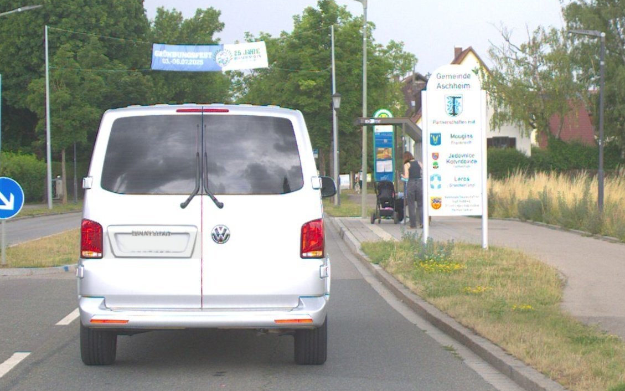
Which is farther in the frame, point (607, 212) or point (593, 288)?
point (607, 212)

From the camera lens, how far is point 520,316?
1752cm

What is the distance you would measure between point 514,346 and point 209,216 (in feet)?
9.59

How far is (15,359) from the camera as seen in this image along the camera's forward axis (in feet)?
48.0

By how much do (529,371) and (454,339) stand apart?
340 cm

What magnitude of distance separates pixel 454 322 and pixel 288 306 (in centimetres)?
451

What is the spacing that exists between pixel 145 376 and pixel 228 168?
160 cm

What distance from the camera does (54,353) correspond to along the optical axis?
15308 mm

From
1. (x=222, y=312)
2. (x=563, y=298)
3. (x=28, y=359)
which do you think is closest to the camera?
(x=222, y=312)

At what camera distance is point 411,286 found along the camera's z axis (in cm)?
2261

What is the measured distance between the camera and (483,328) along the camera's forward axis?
1646 cm

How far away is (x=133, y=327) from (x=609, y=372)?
3303mm

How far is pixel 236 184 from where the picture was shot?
43.6ft

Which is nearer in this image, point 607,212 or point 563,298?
point 563,298

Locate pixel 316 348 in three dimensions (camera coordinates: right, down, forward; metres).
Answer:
(0.03, 1.07, 13.41)

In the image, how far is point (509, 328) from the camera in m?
16.2

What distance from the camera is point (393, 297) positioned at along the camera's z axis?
22.2 metres

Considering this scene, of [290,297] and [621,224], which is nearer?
[290,297]

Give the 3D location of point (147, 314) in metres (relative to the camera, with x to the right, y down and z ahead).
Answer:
(-1.16, 0.83, 13.30)

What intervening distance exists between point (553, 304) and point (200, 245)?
21.6 feet

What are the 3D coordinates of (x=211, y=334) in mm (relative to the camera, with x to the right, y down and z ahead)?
(-710, 965, 13300)

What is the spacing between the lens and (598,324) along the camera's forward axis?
17632 mm

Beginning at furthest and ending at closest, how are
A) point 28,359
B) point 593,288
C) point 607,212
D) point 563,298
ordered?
point 607,212 → point 593,288 → point 563,298 → point 28,359
